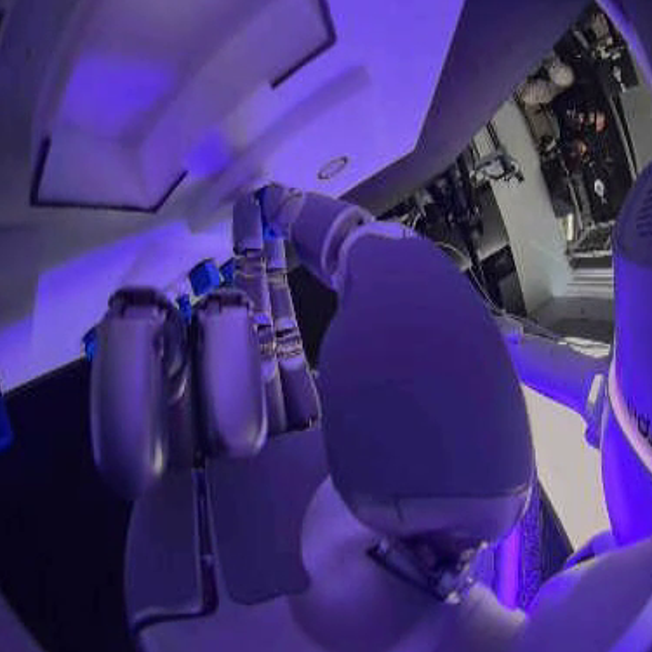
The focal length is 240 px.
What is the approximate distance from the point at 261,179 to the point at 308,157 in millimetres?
30

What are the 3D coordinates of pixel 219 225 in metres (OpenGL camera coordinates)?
(-0.068, 0.050, -0.135)

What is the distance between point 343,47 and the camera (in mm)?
59

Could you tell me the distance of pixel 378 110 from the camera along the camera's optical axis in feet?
0.36

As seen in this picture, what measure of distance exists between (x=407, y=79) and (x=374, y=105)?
0.073 feet

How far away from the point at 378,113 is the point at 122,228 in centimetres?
14.5

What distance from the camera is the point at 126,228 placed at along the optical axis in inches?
3.08

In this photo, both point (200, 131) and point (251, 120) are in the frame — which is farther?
point (251, 120)

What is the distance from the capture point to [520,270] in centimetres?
214.0

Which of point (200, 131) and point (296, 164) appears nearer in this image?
point (200, 131)

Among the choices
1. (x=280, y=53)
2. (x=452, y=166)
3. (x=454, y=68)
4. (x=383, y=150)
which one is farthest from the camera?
(x=452, y=166)

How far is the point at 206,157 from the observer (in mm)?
75

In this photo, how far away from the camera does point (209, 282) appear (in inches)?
6.45

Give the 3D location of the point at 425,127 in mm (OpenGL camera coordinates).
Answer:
(92, 143, -170)

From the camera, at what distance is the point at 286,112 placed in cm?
7.7

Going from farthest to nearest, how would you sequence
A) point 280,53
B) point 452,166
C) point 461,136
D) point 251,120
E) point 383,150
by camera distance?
point 452,166 → point 461,136 → point 383,150 → point 251,120 → point 280,53

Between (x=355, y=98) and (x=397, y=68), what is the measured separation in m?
0.02

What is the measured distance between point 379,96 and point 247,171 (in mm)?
77

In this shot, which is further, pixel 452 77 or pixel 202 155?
pixel 452 77

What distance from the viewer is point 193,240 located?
13.2cm

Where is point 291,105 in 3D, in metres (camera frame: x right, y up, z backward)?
(-0.014, 0.069, -0.075)

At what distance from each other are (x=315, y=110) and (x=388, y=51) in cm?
3.9

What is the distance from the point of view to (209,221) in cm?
12.3
